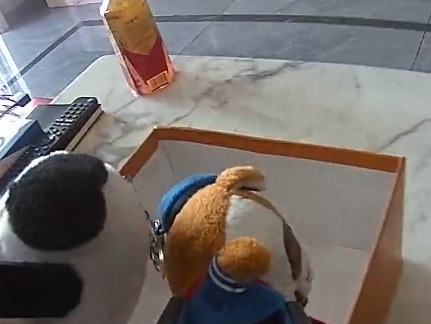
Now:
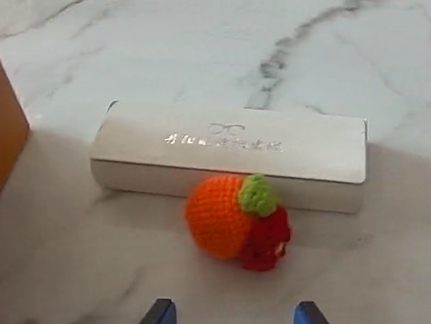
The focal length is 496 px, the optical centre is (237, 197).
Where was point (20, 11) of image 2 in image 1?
[347, 132]
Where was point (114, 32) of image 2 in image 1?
out of view
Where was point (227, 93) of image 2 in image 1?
out of view
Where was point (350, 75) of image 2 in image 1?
out of view
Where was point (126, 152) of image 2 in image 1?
out of view
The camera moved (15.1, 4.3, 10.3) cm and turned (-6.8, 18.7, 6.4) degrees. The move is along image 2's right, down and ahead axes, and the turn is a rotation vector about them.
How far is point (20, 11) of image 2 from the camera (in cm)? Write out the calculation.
Match in image 1: (347, 132)
Lens distortion: too large to triangulate
Estimated depth ~ 42.9 cm
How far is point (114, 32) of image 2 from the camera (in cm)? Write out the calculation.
Match in image 1: out of view, so can't triangulate
Estimated depth ~ 39.0 cm
